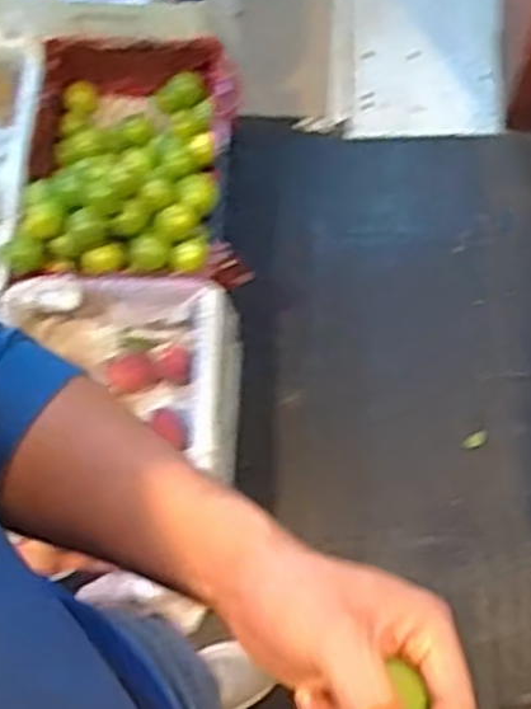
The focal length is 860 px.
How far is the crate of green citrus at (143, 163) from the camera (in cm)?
136.1
